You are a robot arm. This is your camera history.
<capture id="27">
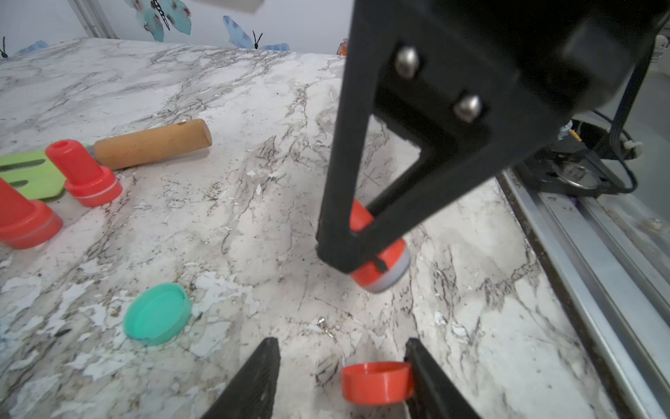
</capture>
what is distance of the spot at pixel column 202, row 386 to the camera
10.0 centimetres
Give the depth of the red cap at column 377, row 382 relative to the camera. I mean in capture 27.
7.3 centimetres
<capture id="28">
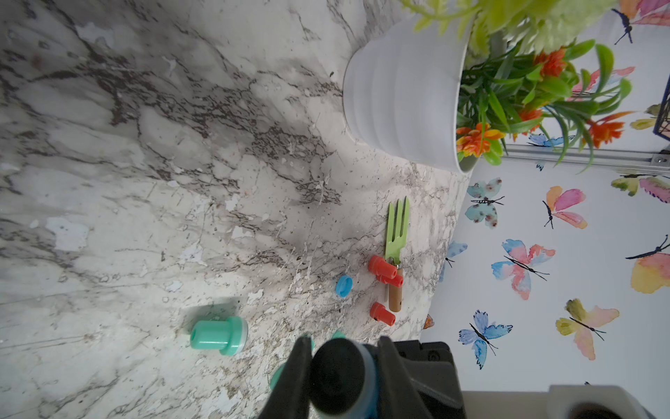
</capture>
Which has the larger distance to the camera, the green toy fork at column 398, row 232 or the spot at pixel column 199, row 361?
the green toy fork at column 398, row 232
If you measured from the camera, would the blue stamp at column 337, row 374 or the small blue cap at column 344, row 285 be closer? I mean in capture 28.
the blue stamp
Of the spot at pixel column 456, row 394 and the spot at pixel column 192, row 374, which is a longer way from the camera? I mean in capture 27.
the spot at pixel column 192, row 374
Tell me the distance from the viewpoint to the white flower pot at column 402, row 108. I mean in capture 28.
17.8 centimetres
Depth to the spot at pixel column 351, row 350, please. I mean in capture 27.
11.1 centimetres
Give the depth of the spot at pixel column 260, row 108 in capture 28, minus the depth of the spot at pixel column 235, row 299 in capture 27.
5.1 centimetres
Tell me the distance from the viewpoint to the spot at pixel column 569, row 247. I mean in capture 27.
15.7 centimetres
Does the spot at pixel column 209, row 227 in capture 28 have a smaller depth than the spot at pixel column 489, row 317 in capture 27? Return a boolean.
false
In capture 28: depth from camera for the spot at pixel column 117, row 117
12.2 centimetres
